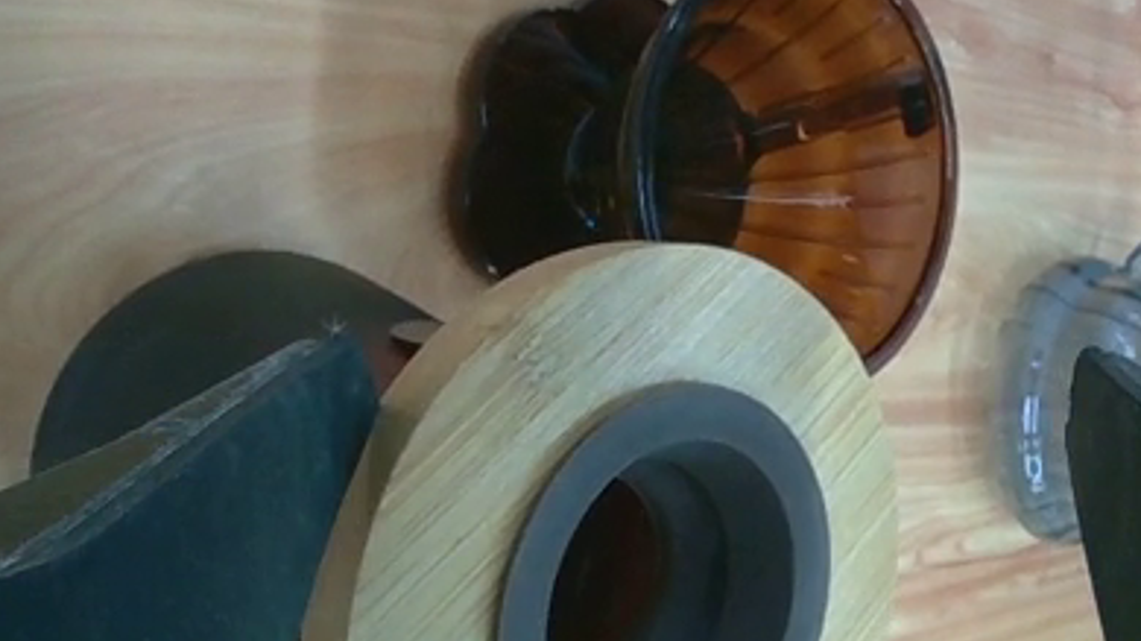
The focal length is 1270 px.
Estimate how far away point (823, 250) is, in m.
0.329
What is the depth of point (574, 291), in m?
0.158
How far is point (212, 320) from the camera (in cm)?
26.1
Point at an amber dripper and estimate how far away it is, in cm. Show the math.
Location: (729, 118)
Edges: (475, 61), (956, 176)
Apparent span = sqrt((956 - 475)^2 + (176 - 61)^2) = 495 px
Actual span ≈ 12.3 cm
Distance = focal length * actual span / apparent span = 1270 * 12.3 / 495 = 31.6 cm
